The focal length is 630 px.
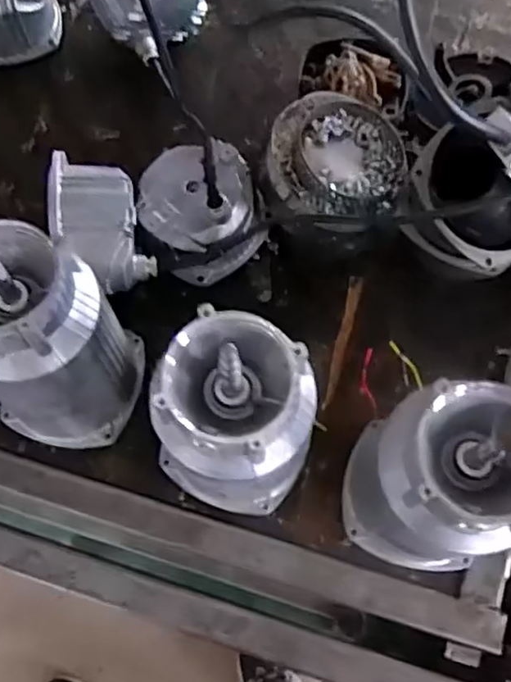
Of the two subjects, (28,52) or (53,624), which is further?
(53,624)

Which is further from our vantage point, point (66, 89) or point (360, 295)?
point (66, 89)

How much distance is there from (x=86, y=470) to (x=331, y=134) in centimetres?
41.0

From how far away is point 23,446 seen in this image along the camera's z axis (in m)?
0.62

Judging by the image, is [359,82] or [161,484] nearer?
[161,484]

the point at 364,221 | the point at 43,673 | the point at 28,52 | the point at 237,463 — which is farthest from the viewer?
the point at 43,673

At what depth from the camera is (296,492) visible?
59.9 cm

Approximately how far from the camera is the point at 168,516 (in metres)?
0.59

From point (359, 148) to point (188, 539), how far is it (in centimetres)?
41.3

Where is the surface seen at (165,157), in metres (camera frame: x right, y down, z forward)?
(-0.093, -0.188, 0.663)

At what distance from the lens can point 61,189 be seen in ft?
1.91

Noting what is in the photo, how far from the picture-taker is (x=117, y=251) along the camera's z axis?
0.59m

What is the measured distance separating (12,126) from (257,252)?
0.35m

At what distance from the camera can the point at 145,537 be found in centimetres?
58.2

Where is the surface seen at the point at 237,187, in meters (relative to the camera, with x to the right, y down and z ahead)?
(-0.017, -0.152, 0.637)

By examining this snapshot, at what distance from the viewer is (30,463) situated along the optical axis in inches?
24.32

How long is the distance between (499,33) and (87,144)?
1.743 ft

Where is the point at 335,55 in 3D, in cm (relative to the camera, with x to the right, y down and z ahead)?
(8.7, -30.8, 69.7)

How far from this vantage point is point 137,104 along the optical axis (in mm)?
792

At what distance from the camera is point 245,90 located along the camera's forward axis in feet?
2.55

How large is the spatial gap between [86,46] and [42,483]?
548mm

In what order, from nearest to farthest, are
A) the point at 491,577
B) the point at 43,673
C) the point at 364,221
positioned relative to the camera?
the point at 491,577, the point at 364,221, the point at 43,673

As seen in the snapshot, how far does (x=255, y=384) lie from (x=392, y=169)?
30.9 centimetres
